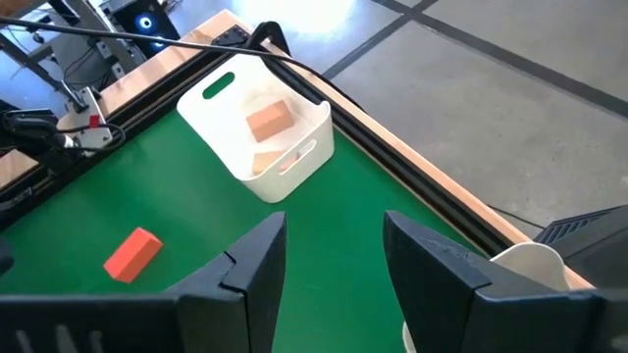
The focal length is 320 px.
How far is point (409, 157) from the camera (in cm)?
39.0
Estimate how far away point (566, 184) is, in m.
1.13
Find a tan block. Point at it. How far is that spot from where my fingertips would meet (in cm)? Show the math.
Where the fingertips would meet: pixel (342, 229), depth ≈ 10.9 cm
Tan block: pixel (268, 120), depth ≈ 44.5 cm
Forward = object depth − fingertip depth = 44.5 − 10.9 = 33.6 cm
Right of the fingertips ≈ -7.0 cm
Down from the fingertips ≈ -9.5 cm
Distance = √(forward² + right² + down²) = √(33.6² + (-7.0)² + (-9.5)²) = 35.6 cm
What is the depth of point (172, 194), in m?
0.47
